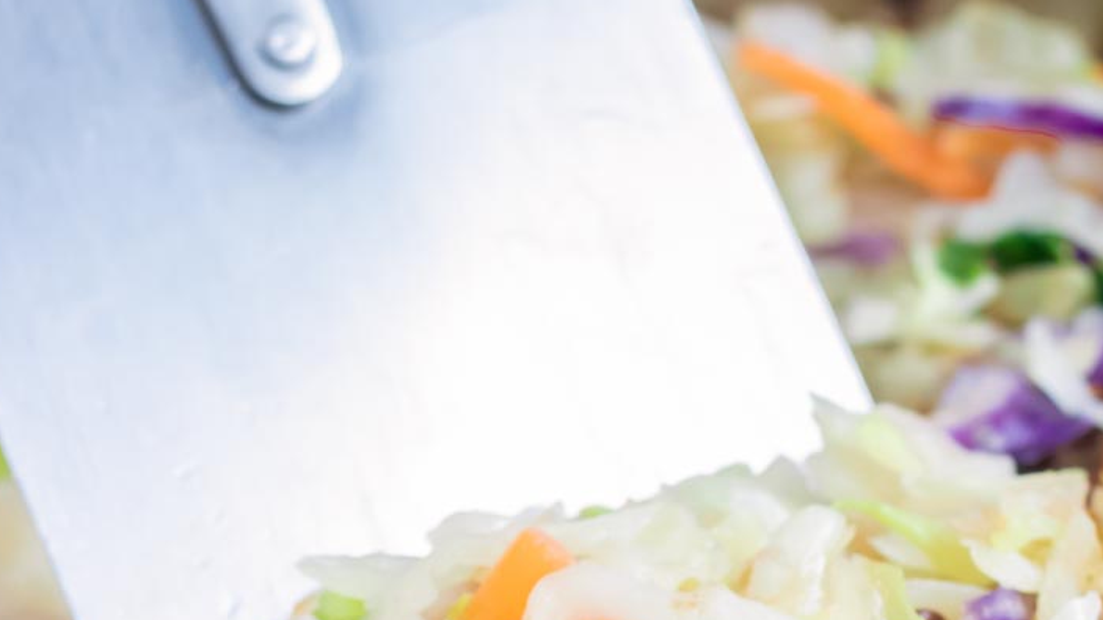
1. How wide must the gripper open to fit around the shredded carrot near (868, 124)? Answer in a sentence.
The true width of the shredded carrot near (868, 124) is 7mm.
